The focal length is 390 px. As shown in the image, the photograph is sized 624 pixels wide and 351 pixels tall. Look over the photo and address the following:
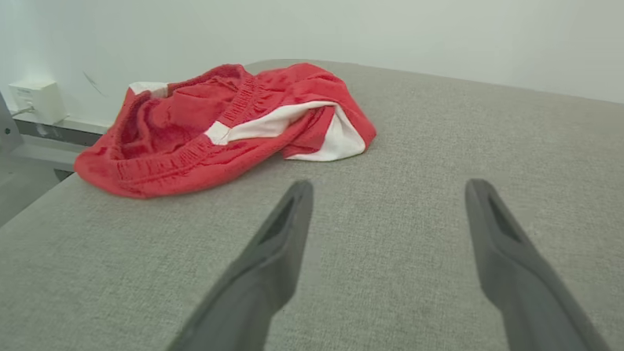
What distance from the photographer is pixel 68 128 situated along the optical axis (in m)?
0.977

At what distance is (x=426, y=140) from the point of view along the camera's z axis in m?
0.324

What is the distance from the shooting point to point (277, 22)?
70.8 cm

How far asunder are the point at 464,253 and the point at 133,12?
0.806 metres

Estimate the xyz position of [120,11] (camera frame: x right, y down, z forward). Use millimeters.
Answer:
(-367, -320, 807)

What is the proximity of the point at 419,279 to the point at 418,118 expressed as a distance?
7.46 inches

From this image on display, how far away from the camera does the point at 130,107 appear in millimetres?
357

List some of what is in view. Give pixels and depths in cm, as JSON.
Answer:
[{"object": "small white wall box", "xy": [38, 98], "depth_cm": 94.2}]

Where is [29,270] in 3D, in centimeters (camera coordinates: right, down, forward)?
(-17.2, 5.9, 25.9)

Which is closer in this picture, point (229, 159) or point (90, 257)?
point (90, 257)

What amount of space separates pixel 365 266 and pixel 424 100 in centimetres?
23.4

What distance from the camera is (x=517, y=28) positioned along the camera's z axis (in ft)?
1.873

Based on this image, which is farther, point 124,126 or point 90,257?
point 124,126

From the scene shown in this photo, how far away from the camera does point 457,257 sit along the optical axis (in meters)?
0.225

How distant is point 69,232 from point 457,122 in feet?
1.057

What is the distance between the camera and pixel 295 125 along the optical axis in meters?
0.304

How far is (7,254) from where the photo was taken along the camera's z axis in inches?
10.81

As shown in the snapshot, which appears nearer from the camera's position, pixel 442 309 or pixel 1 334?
pixel 442 309
